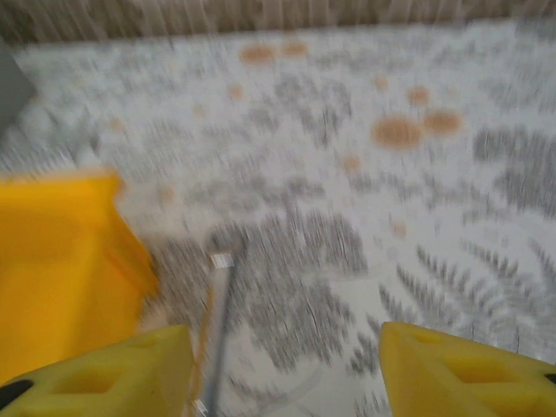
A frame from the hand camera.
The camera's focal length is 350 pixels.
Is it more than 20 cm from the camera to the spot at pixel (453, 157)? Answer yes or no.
Yes
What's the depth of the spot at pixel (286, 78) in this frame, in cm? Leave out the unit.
34.1
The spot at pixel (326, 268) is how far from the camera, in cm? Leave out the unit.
22.1
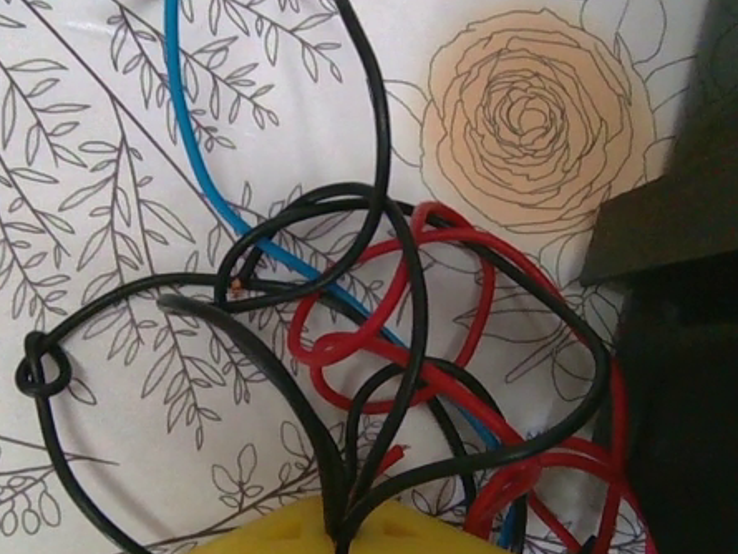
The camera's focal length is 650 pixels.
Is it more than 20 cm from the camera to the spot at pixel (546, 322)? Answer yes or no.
No
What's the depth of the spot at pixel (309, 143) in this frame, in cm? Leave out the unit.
10.3
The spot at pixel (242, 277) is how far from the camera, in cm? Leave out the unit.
9.8
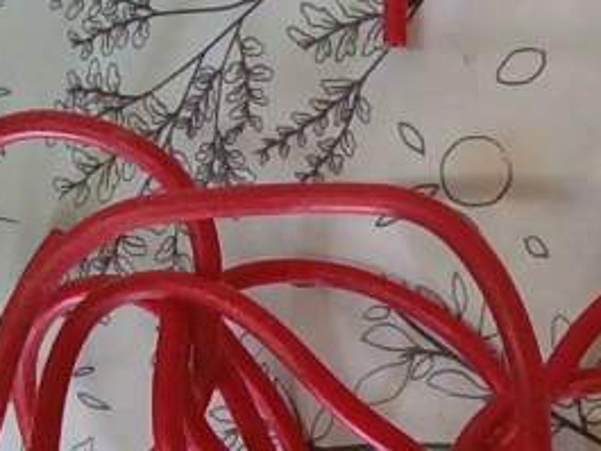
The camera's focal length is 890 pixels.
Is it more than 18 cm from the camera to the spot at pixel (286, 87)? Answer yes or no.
No
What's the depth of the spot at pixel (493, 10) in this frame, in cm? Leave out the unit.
10.5
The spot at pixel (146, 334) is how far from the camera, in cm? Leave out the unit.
13.0
